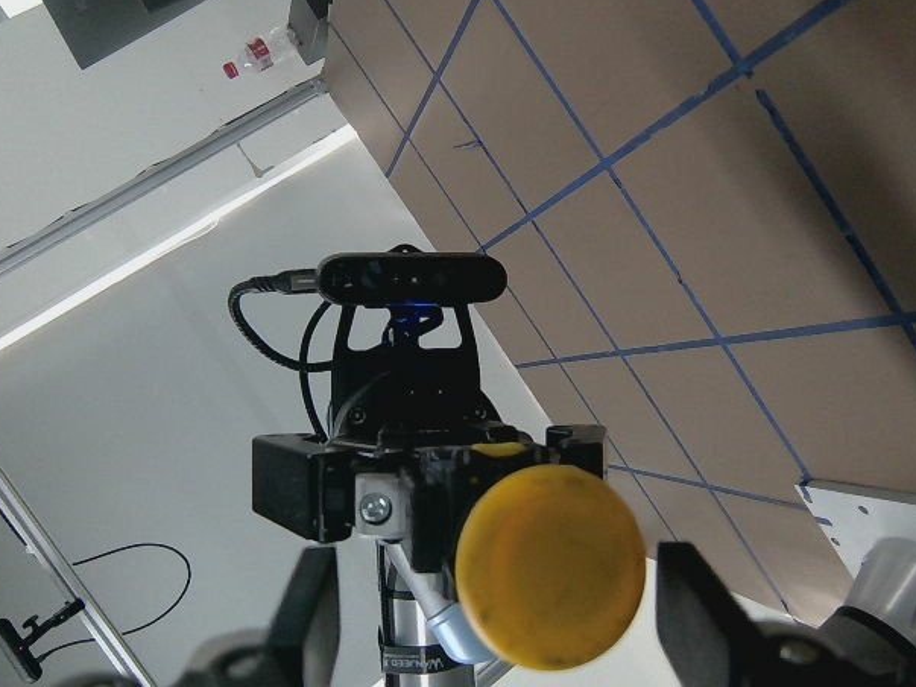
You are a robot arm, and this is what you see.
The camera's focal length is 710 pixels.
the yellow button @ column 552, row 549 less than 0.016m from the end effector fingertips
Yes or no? No.
